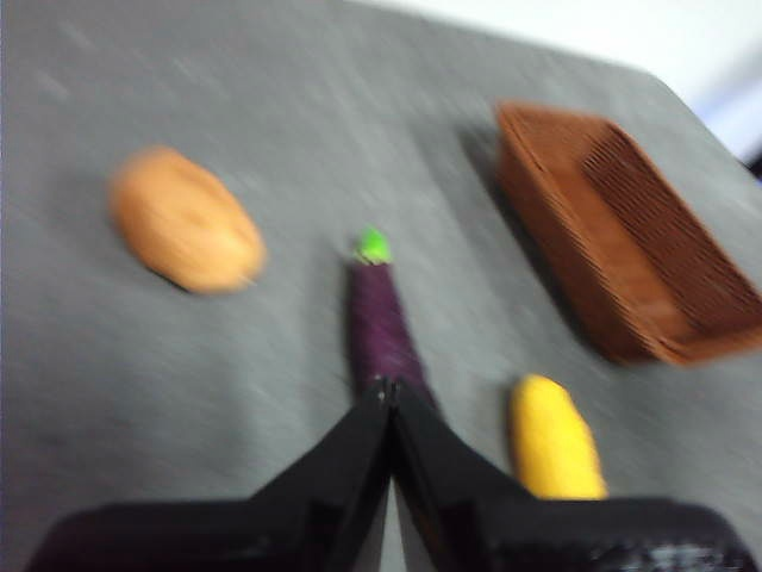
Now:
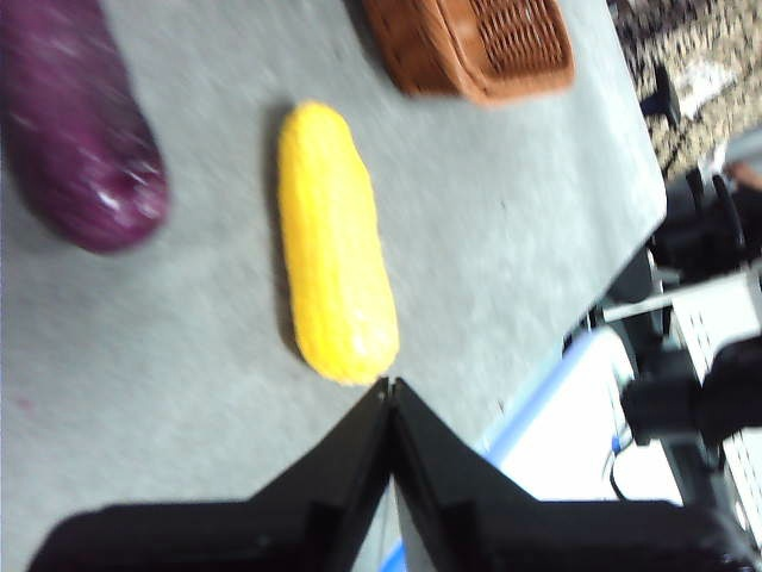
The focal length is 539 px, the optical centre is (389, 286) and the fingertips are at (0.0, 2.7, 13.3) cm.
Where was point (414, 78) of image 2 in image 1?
[620, 352]
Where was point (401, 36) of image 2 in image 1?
[603, 323]
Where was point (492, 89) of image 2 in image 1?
[687, 352]
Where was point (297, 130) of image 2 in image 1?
[526, 396]
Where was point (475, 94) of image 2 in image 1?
[673, 358]
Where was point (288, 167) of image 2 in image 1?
[518, 421]
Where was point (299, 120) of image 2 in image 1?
[527, 389]
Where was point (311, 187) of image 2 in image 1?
[535, 434]
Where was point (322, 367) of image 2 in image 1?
out of view
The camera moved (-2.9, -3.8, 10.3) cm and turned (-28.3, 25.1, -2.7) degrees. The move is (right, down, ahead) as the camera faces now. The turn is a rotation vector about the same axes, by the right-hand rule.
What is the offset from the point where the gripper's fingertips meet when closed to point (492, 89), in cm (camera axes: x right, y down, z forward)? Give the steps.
In image 1: (687, 352)
Lens distortion: small
With the camera's turn undone = (687, 352) rotated by (28.3, -25.1, 2.7) degrees = (433, 89)
Parallax in x = 433 - 492 = -59 px
Pixels from centre = 433 - 389 = 44 px
Depth = (focal length * move right - pixels from centre * move ahead) / parallax = (539 * (-2.9) - 44 * 10.3) / (-59) = (-1563.1 - 453.2) / (-59) = -2016.3 / (-59) = 34.2 cm
Right of the camera = (x - centre x) * depth / focal length = (492 - 389) * 34.2 / 539 = 6.5 cm
Down from the camera = (y - centre y) * depth / focal length = (89 - 286) * 34.2 / 539 = -12.5 cm
From the fingertips = (right, down, depth) - fingertips = (6.5, -12.5, 34.2) - (0.0, 2.7, 13.3) = (6.5, -15.2, 20.9) cm
Would the fingertips close on that exact spot? no
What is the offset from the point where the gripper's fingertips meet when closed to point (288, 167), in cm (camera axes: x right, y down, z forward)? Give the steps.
In image 1: (518, 421)
Lens distortion: small, but the point shifts too little to triangulate reliably
Estimated depth ≈ 24.7 cm
Right of the camera = (x - centre x) * depth / focal length = (288 - 389) * 24.7 / 539 = -4.6 cm
Down from the camera = (y - centre y) * depth / focal length = (167 - 286) * 24.7 / 539 = -5.5 cm
From the fingertips = (right, down, depth) - fingertips = (-4.6, -5.5, 24.7) - (0.0, 2.7, 13.3) = (-4.6, -8.2, 11.4) cm
Would the fingertips close on that exact spot? no
